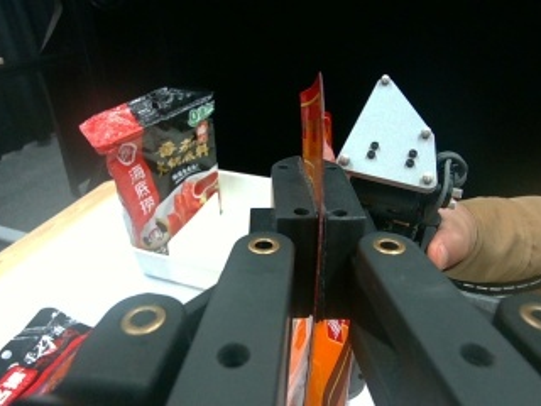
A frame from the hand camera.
The distance from the camera to point (21, 337) minus the distance to point (301, 183) comes out to 10.5 inches.
The distance from the camera to point (227, 21) minus the distance to point (242, 203) comes out to 17.0 inches.
The distance from the camera to point (169, 276) minus the distance to point (136, 117) comes out to 2.7 inches.
Relative to the camera, point (237, 142) sits at a depth of 42.1 inches.
